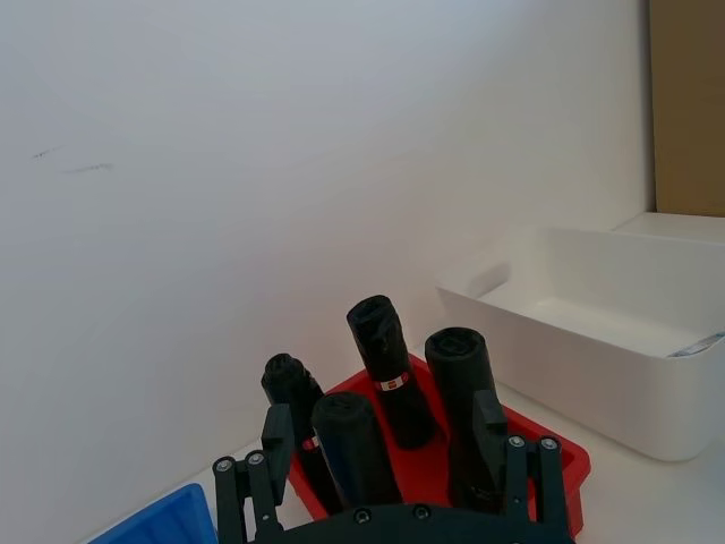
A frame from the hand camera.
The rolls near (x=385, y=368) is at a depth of 40.9 cm.
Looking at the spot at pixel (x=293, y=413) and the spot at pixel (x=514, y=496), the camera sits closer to the spot at pixel (x=514, y=496).
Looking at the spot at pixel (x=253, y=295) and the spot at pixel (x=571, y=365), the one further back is the spot at pixel (x=253, y=295).
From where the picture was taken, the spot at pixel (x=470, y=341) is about 31.8 cm away.
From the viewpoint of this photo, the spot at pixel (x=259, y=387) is 53.2 cm away.
